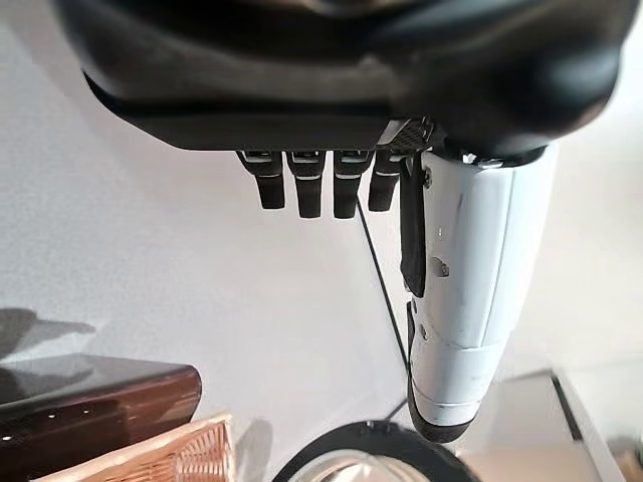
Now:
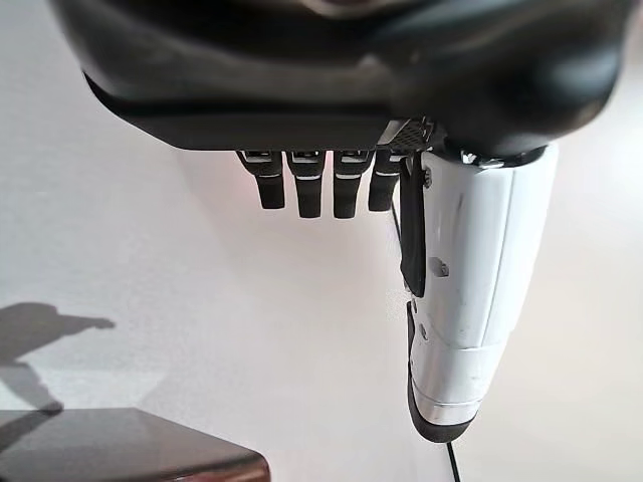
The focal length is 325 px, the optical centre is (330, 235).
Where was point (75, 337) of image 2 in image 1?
out of view
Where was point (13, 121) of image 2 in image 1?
out of view
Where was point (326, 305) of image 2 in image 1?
[261, 235]
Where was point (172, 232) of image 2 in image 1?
[76, 172]
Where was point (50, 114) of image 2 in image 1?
out of view
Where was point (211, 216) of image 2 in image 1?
[120, 153]
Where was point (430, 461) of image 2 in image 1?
[372, 356]
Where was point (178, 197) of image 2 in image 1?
[76, 135]
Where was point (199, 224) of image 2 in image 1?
[107, 162]
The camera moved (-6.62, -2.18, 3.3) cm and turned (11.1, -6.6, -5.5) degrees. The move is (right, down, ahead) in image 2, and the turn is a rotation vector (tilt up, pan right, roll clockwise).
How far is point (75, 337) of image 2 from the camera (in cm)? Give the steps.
Same point in image 1: out of view, so can't triangulate
Estimated depth ≈ 35.0 cm
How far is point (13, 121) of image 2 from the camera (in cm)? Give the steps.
Same point in image 1: out of view, so can't triangulate
Estimated depth ≈ 37.0 cm
